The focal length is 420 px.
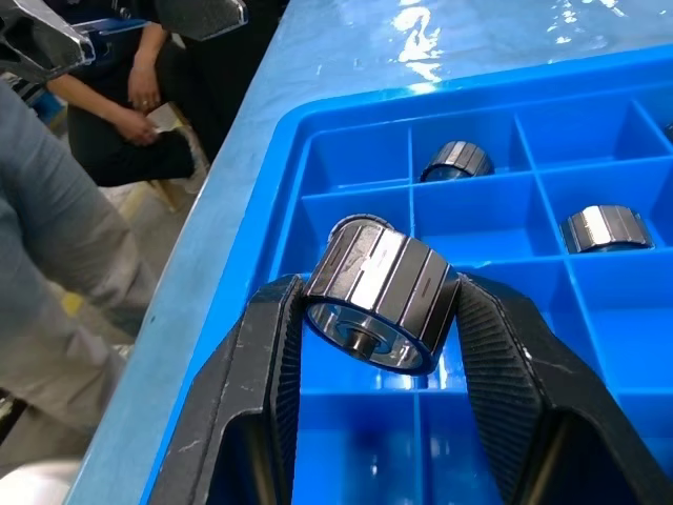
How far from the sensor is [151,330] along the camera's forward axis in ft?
0.729

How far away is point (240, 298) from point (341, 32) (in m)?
0.410

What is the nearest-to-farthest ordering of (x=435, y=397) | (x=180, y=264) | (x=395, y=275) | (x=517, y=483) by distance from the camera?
1. (x=517, y=483)
2. (x=395, y=275)
3. (x=435, y=397)
4. (x=180, y=264)

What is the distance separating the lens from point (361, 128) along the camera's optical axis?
21.8cm

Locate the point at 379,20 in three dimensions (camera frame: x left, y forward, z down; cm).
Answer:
(-5.9, 45.3, -25.4)

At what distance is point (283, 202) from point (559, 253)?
11.3 centimetres

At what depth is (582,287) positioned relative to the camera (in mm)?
155

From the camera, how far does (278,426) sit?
64 mm

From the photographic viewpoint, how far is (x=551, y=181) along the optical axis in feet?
0.574

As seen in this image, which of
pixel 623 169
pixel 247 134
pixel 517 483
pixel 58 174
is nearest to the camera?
pixel 517 483

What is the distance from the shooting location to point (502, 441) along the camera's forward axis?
71 mm

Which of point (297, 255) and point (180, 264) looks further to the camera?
point (180, 264)

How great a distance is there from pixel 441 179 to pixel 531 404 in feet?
0.500

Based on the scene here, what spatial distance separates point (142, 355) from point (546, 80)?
23.6 cm

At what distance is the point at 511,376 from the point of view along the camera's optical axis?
6.8cm

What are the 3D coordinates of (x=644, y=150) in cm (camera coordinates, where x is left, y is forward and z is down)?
(-14.3, 18.3, -4.5)

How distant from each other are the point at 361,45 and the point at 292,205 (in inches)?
11.86

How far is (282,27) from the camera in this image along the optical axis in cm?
52.6

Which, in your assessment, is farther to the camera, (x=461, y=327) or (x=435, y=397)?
(x=435, y=397)

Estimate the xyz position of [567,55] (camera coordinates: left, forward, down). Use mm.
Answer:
(-179, 301, -145)

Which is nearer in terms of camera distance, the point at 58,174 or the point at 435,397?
the point at 435,397

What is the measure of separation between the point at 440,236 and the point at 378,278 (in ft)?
0.397

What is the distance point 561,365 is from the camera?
6.5 centimetres
